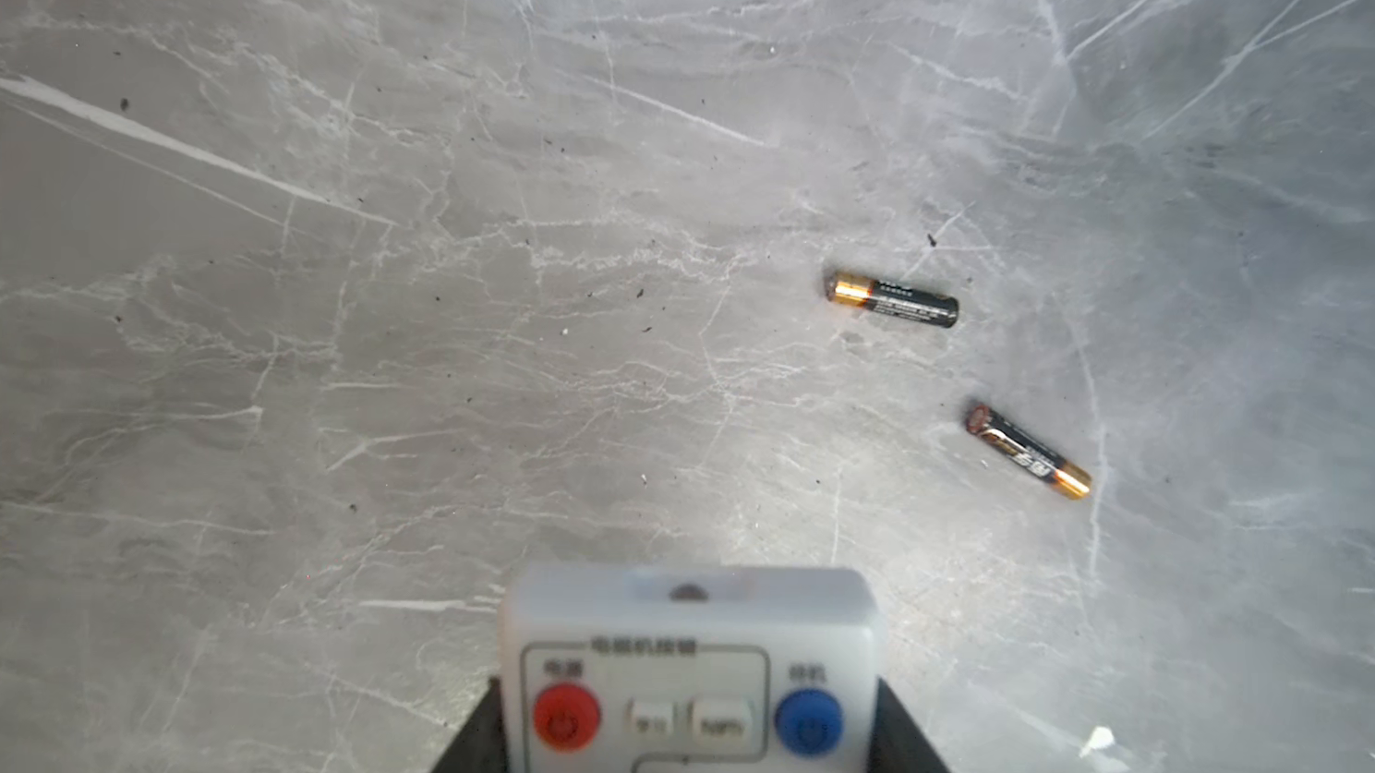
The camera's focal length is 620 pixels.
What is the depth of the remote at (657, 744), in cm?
7.6
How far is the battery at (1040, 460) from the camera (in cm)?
20.1
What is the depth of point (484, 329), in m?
0.20
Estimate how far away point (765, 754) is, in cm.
7.2
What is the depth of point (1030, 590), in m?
0.22
